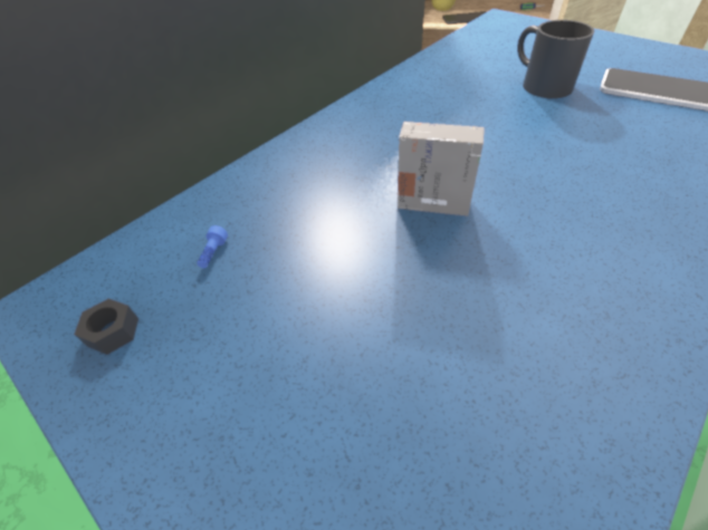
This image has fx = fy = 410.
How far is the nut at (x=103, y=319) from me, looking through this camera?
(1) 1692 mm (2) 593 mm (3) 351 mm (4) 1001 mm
(3) 351 mm
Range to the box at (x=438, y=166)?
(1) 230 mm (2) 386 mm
(2) 386 mm
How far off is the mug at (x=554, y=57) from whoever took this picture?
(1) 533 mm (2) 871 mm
(1) 533 mm
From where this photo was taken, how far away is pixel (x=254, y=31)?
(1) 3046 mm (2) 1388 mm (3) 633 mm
(3) 633 mm
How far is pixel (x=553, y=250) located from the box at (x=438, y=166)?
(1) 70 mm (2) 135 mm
(2) 135 mm
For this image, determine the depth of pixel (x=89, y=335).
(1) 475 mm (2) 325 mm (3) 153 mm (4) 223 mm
(2) 325 mm
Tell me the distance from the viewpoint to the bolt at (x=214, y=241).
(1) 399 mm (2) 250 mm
(1) 399 mm
